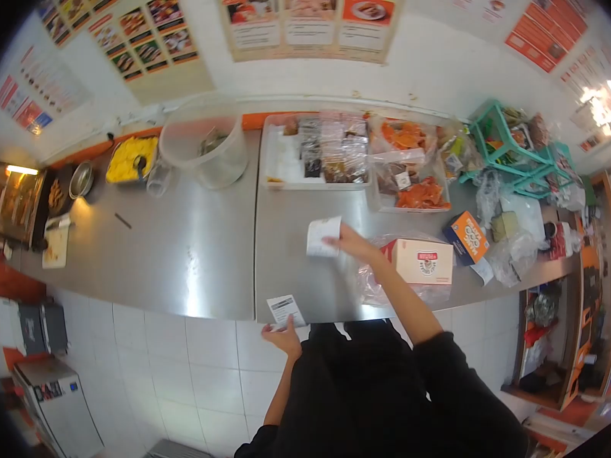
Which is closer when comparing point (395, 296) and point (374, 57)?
point (395, 296)

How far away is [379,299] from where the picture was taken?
61.7cm

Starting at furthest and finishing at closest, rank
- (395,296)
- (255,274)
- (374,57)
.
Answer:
(255,274)
(374,57)
(395,296)

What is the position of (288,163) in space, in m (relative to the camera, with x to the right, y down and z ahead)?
(-0.061, -0.228, 0.795)

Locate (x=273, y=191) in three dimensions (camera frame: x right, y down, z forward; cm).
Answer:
(-10.8, -12.7, 78.4)

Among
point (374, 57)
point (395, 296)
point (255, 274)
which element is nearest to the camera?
point (395, 296)

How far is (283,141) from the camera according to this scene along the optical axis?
81.0cm

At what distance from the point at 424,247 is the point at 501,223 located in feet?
1.626

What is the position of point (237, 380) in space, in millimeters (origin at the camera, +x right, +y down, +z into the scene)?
(-491, 1049, 1338)

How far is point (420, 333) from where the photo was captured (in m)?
0.372

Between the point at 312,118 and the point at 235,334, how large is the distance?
54.05 inches

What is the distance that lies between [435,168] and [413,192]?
17.1cm

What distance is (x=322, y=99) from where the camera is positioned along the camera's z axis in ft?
2.245

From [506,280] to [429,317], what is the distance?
0.599 meters

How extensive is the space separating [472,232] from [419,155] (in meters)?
0.339

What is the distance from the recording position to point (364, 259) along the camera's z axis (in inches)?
20.01

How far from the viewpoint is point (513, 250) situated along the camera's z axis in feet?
2.185

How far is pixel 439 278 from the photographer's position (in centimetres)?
52.8

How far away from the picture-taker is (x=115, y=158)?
72.9 cm

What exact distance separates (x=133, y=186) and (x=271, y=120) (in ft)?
3.318

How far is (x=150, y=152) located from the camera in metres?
0.738

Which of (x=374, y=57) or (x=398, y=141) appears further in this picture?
(x=398, y=141)
